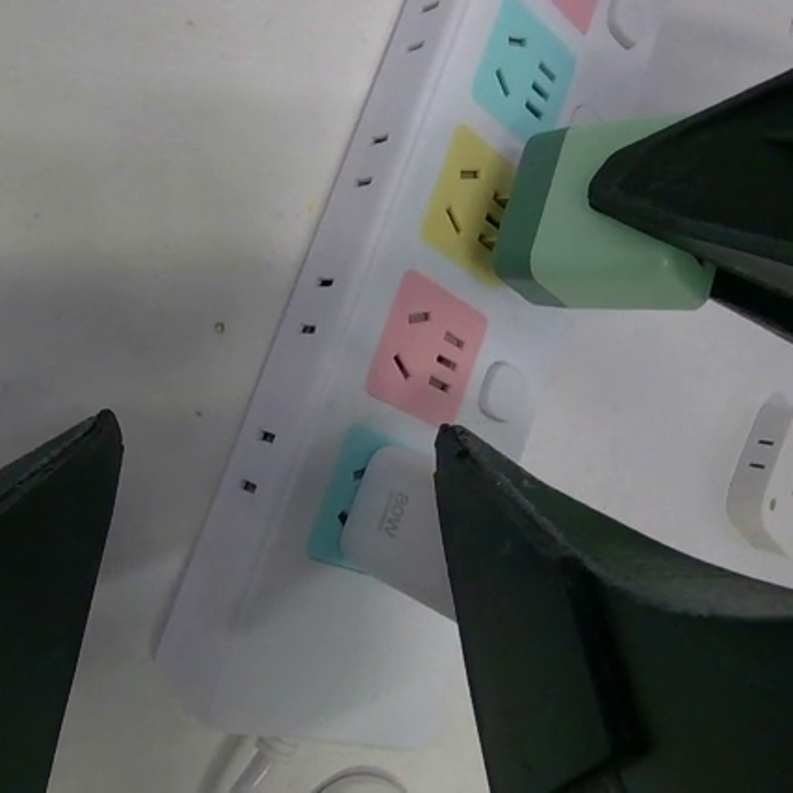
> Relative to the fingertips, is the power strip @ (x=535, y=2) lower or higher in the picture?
higher
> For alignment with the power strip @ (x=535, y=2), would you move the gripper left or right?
right
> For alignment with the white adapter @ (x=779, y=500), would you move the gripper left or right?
right
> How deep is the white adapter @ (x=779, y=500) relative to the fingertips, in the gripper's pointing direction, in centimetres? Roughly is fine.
8 cm
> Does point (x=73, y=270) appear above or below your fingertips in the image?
above
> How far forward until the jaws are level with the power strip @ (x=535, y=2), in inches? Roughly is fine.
5 in
